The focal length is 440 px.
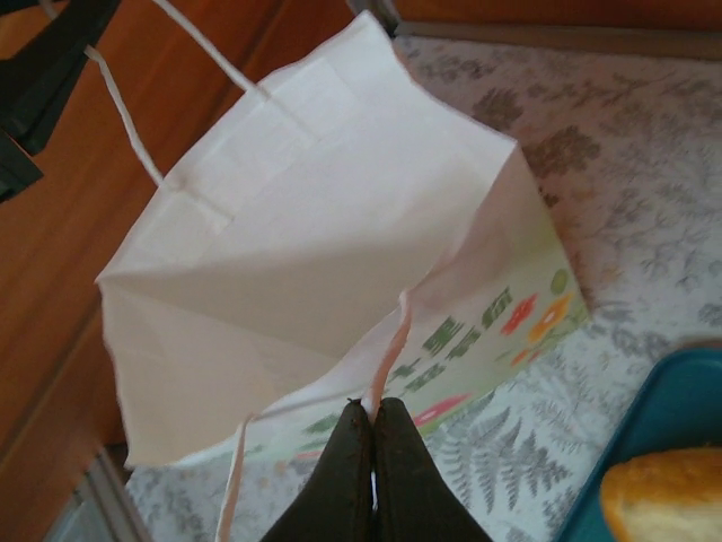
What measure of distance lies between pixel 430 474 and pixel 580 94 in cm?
46.3

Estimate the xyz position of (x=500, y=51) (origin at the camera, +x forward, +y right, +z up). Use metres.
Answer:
(0.494, 0.156, 0.253)

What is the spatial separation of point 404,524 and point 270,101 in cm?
22.6

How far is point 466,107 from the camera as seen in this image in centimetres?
49.2

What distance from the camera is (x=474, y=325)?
0.627 feet

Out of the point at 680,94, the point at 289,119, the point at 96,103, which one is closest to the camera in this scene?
the point at 289,119

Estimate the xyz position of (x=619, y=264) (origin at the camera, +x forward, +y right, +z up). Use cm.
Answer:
(35.5, 21.0, 0.8)

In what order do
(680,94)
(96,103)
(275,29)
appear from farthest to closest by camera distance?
(275,29), (96,103), (680,94)

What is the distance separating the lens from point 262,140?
24.8 cm

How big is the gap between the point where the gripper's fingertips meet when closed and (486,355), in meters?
0.160

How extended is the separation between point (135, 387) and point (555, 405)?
0.298 meters

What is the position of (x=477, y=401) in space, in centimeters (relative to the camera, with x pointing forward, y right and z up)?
(37.7, 9.9, -10.8)

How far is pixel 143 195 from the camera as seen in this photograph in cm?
51.6

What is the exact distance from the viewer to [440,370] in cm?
21.1

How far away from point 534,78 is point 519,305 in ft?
1.128

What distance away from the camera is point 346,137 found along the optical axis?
0.249 meters

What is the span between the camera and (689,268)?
329 mm

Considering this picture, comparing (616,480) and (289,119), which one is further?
(616,480)

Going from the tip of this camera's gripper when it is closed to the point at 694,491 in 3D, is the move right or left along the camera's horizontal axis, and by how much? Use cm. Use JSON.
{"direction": "right", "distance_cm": 18.2}

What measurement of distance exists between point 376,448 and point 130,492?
2.081ft

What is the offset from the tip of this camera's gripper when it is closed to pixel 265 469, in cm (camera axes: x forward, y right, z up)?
(37.2, -10.6, -17.5)

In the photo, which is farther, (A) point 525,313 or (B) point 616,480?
(B) point 616,480

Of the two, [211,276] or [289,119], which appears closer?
[289,119]

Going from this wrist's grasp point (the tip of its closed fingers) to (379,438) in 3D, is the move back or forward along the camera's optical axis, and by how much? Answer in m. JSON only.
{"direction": "back", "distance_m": 0.022}

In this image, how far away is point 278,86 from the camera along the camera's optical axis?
9.02 inches

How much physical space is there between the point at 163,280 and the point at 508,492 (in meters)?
0.298

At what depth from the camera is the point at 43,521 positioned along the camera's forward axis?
23.80 inches
